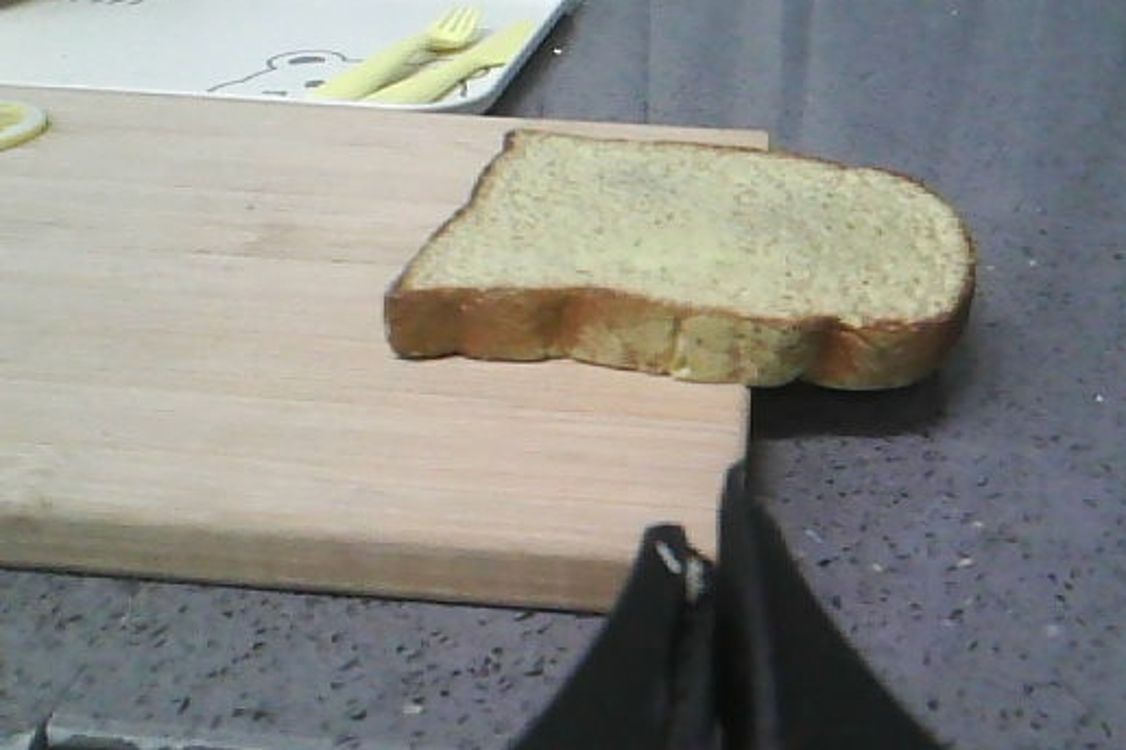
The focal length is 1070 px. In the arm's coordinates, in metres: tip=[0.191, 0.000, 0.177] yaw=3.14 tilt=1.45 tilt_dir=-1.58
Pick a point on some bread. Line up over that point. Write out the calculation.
Bread: at (686, 256)
Spot straight below the gripper: below the image
Error right in the image ≈ -0.005 m
Error up in the image ≈ 0.165 m
Image right, in the arm's axes = (cos(yaw), sin(yaw)) = (cos(3.14), sin(3.14)) = (-1.000, 0.002)
Image up, in the arm's axes = (-sin(yaw), cos(yaw)) = (-0.002, -1.000)
Move = error right * image right + error up * image up = -0.005 * (-1.000, 0.002) + 0.165 * (-0.002, -1.000) = (0.005, -0.165) m
Goal = tip + move = (0.191, 0.000) + (0.005, -0.165) = (0.196, -0.165) m
Length of the move = sqrt(0.005^2 + (-0.165)^2) = 0.165 m
Lined up before moving (within 0.02 m)? 0.165 >= 0.02, so no
